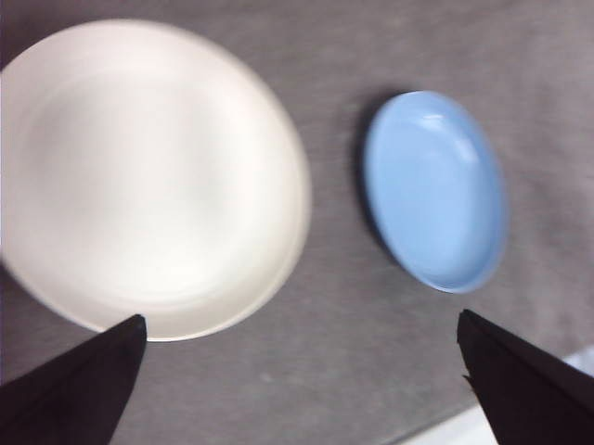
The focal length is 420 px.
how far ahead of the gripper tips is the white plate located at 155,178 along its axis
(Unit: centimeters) 17.4 cm
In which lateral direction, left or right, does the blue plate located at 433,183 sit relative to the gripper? right
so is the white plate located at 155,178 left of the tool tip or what yep
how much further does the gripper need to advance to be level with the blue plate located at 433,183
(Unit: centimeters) 32.2 cm
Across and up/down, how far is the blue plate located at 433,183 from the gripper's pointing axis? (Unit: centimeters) right: 13.4 cm / down: 4.4 cm
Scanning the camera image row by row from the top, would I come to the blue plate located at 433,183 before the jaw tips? yep
